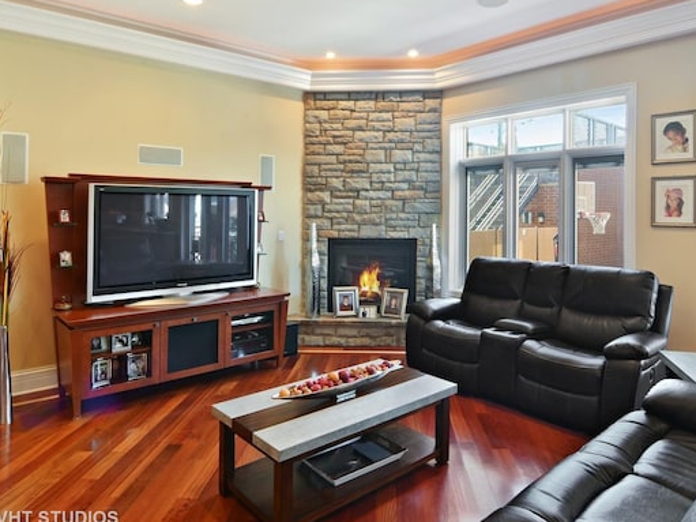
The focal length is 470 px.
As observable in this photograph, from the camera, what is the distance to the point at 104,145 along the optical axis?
4.05 meters

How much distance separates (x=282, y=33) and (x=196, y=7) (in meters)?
0.79

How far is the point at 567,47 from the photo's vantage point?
13.2 feet

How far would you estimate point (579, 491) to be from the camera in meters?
1.59

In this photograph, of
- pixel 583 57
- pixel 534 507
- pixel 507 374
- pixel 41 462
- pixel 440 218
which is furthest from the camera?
pixel 440 218

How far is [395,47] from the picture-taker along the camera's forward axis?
458cm

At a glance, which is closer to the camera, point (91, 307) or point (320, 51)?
point (91, 307)

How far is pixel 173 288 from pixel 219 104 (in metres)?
1.88

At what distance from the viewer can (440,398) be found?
2.54m

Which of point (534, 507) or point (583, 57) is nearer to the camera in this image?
point (534, 507)

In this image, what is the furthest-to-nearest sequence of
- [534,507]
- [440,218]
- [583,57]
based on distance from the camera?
[440,218] > [583,57] > [534,507]

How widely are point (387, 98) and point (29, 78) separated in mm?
3207

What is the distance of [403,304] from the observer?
5.08 metres

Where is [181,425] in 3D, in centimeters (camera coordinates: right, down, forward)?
(-110, 110, 321)

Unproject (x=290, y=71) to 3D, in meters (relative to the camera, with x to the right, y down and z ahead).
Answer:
(-0.58, -1.95, 4.89)

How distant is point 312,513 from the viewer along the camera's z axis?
2078 millimetres

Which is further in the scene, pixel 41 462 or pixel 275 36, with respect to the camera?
pixel 275 36

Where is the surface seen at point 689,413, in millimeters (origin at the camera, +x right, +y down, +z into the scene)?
(1508, 673, 2039)

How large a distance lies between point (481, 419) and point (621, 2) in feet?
11.2

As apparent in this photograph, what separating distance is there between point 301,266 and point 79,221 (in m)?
2.23

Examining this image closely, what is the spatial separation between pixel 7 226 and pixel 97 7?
6.12ft

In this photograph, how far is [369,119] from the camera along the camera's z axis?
514 cm

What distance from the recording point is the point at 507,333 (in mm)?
3484
